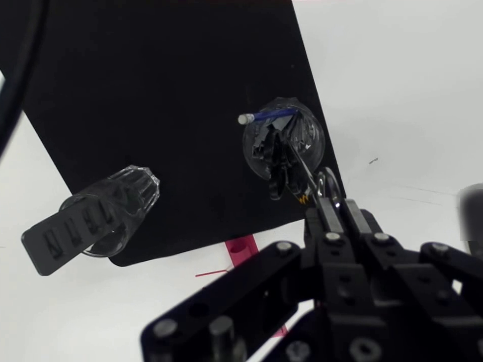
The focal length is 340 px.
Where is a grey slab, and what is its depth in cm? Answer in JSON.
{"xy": [66, 237], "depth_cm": 36.0}
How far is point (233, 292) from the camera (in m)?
0.096
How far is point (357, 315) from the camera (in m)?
0.082
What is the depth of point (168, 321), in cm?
8.6
